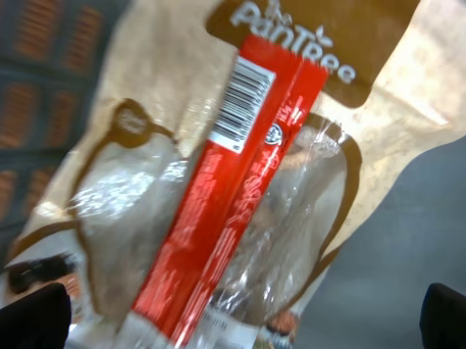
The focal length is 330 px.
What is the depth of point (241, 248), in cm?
14.3
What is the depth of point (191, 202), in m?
0.134
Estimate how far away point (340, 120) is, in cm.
13.0
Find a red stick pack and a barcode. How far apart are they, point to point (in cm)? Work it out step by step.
Red stick pack: at (276, 82), depth ≈ 12.2 cm
Barcode: at (252, 78), depth ≈ 12.3 cm
Difference in the image plane ≈ 0.9 cm
Depth difference = 12.3 - 12.2 = 0.1 cm
Distance = √(difference in the image plane² + depth difference²) = √(0.9² + 0.1²) = 0.9 cm
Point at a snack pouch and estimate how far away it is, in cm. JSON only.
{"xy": [413, 67], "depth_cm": 12.8}
